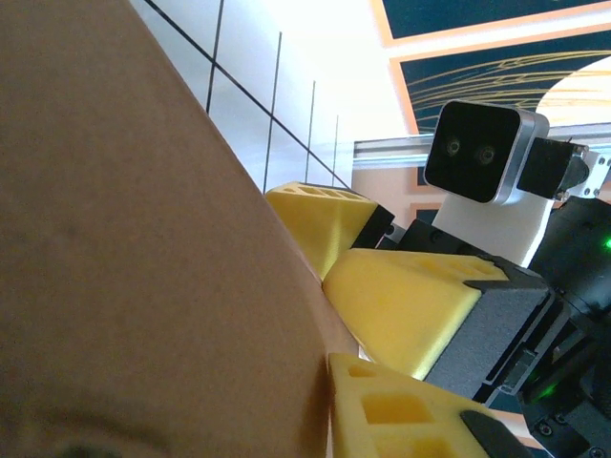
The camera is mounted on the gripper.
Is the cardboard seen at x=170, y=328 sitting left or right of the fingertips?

left

